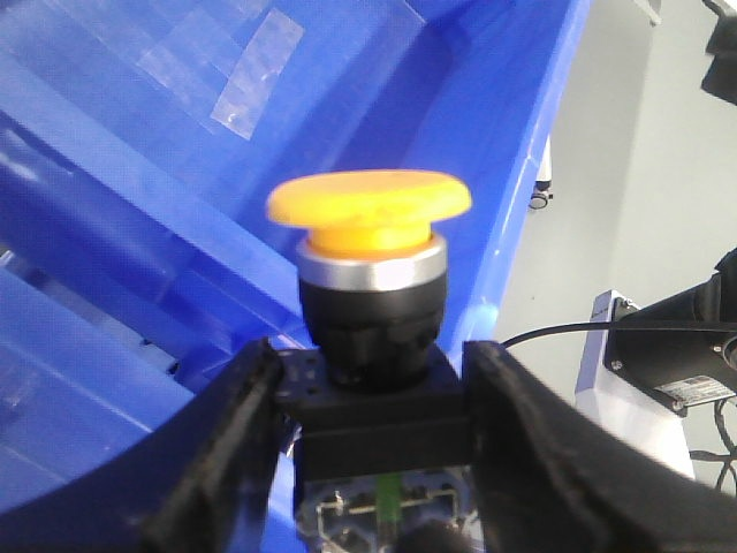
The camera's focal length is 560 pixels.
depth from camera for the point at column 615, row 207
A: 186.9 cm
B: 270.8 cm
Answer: A
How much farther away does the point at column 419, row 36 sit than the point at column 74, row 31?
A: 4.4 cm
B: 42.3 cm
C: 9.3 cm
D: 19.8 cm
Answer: D
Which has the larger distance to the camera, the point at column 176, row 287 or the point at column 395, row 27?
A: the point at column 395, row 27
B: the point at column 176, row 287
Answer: A
